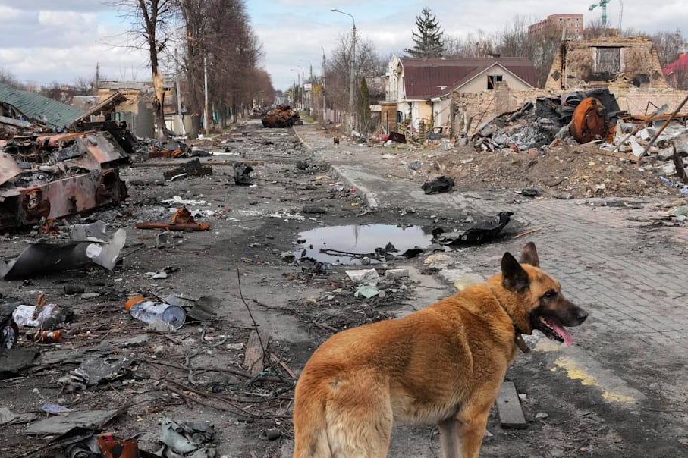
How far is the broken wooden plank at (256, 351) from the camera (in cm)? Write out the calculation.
Edge pixels: (259, 329), (251, 374)
Physical size ≈ 38.8 cm
Size in the image = √((259 − 251)² + (374 − 329)²) = 46 px
Focal length ≈ 690 px
Depth = focal length × physical size / size in the image = 690 × 38.8 / 46 = 582.0 cm
